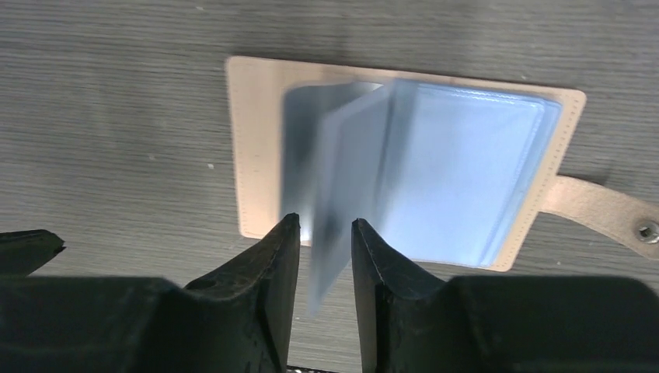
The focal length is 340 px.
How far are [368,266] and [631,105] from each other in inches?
5.76

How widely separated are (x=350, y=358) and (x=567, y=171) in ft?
0.636

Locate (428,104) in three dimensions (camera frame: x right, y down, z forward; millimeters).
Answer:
(44, -38, 151)

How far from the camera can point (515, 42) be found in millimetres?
140

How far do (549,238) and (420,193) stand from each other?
0.080m

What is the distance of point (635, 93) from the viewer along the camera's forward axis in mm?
144

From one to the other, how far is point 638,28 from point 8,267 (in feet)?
0.906

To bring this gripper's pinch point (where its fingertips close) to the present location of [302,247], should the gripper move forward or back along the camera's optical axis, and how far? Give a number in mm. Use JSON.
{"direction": "forward", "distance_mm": 58}

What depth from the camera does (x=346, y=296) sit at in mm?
224

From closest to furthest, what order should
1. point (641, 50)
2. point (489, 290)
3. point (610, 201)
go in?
point (489, 290) → point (641, 50) → point (610, 201)

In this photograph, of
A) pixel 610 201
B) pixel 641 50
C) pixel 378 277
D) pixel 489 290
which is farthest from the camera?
pixel 610 201

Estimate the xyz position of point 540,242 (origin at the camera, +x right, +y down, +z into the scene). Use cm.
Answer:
(11.7, 3.1, 18.6)

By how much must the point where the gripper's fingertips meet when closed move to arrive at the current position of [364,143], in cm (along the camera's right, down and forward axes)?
(1.8, -3.7, 0.5)

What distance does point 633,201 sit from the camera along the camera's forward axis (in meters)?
0.149

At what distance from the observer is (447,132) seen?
0.508 ft

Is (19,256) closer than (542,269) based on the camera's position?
Yes

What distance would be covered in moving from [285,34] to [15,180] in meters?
0.198

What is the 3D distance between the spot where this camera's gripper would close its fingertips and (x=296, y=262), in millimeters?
20

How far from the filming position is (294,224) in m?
0.135

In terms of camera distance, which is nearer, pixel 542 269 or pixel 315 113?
pixel 315 113

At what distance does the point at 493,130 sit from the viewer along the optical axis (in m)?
0.151

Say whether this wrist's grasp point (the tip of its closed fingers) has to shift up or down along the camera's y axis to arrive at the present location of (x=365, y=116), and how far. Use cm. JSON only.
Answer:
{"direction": "up", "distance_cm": 4.8}

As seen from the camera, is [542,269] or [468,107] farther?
[542,269]

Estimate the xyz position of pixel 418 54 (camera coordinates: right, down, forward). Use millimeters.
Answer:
(38, -59, 147)

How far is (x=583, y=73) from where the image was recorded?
143 millimetres

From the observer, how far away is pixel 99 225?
0.219m

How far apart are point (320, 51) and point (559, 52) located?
0.102 m
